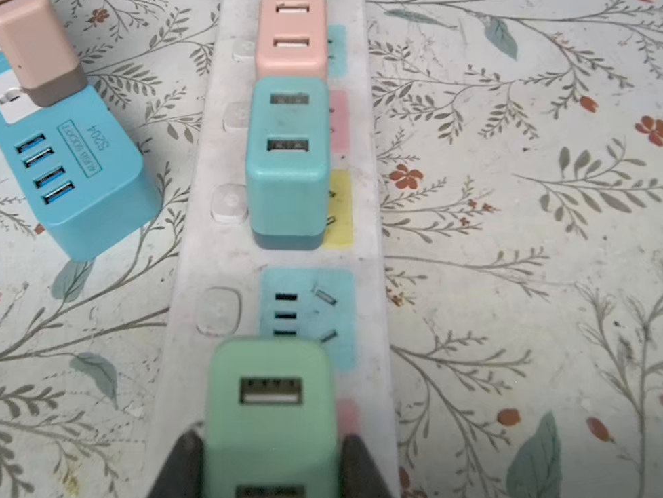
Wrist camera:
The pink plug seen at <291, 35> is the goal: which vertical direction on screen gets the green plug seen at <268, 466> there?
up
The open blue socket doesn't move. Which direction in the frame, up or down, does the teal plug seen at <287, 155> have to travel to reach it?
down
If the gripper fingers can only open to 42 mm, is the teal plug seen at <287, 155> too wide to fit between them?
no
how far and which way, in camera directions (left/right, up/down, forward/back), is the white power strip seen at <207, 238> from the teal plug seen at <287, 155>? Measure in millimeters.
left 29 mm, down 26 mm, forward 40 mm
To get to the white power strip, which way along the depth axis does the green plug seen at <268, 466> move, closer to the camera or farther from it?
farther
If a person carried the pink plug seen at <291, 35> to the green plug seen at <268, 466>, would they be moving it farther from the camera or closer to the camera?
closer
